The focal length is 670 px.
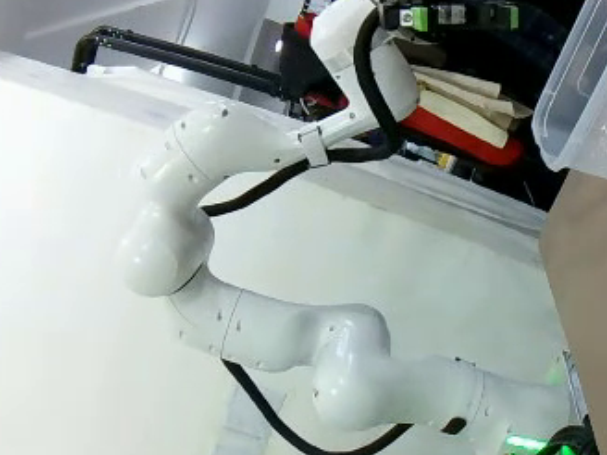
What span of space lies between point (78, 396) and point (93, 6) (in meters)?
1.721

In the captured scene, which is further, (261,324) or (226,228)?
(226,228)

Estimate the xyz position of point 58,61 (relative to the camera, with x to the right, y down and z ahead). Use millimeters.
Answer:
(-1099, -746, 2796)

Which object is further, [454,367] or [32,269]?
[32,269]

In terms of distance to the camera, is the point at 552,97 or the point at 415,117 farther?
the point at 415,117

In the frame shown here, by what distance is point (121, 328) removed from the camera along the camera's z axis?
231.4 centimetres

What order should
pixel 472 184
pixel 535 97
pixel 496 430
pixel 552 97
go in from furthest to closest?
pixel 472 184
pixel 535 97
pixel 496 430
pixel 552 97

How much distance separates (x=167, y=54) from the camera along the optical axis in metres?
2.229

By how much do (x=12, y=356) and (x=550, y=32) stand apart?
2.255 metres

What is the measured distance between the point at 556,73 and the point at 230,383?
1.772 meters

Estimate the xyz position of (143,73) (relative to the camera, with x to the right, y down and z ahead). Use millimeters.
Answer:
(-597, -571, 2387)

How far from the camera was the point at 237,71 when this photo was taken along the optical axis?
222.2 centimetres

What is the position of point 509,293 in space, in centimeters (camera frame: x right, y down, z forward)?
(63.7, 19.9, 199.7)

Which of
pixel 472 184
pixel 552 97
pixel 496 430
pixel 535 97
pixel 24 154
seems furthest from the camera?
pixel 472 184

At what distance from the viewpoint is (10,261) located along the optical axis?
7.570 feet

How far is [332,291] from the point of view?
6.874ft

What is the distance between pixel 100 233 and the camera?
2179 mm

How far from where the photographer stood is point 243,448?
244.1cm

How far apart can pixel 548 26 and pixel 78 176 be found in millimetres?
1505

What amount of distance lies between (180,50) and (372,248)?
955mm

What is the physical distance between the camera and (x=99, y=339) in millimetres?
2360

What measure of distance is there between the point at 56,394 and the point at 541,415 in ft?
7.018

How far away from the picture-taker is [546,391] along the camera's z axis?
3.133 ft
